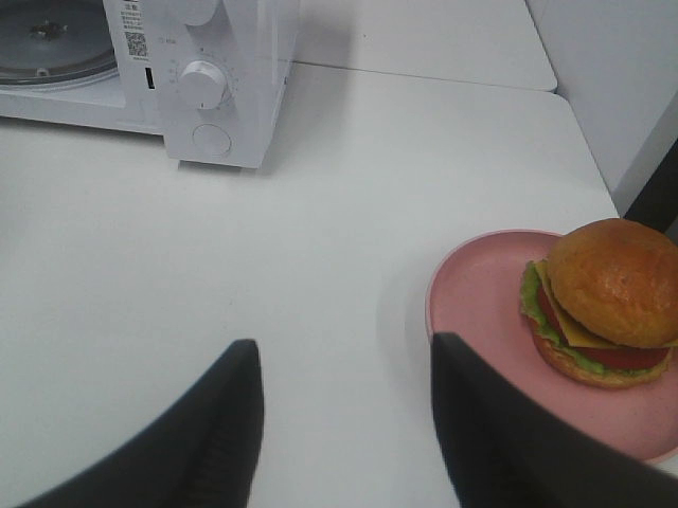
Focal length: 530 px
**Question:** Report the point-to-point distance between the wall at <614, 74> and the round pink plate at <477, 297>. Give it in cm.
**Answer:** 32.2

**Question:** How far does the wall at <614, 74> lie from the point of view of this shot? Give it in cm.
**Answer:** 58.0

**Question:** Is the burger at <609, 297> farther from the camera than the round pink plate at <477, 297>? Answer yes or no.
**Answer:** No.

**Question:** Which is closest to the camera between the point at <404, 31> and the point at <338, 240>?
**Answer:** point at <338, 240>

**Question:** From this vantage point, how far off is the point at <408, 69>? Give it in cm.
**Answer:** 70.5

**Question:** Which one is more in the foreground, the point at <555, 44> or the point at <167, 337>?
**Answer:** point at <167, 337>

